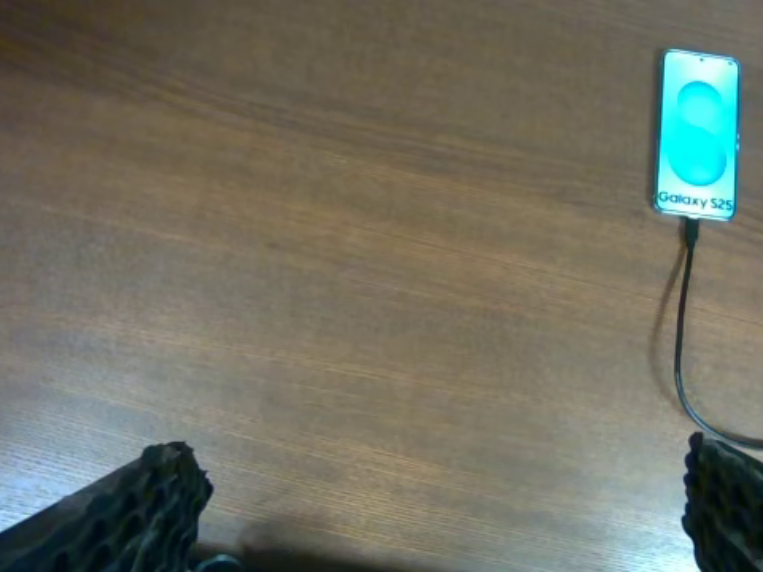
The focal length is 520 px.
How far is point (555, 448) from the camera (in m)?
0.398
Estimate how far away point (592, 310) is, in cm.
41.5
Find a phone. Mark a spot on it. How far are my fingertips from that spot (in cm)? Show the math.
Where the fingertips would meet: at (444, 469), depth ≈ 9.5 cm
Phone: at (700, 80), depth ≈ 44.5 cm
Forward = object depth − fingertip depth = 44.5 − 9.5 = 35.0 cm
Right of the fingertips ≈ 21.9 cm
Down from the fingertips ≈ -21.3 cm
Straight-line distance = √(forward² + right² + down²) = √(35.0² + 21.9² + (-21.3)²) = 46.5 cm
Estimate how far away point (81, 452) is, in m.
0.364
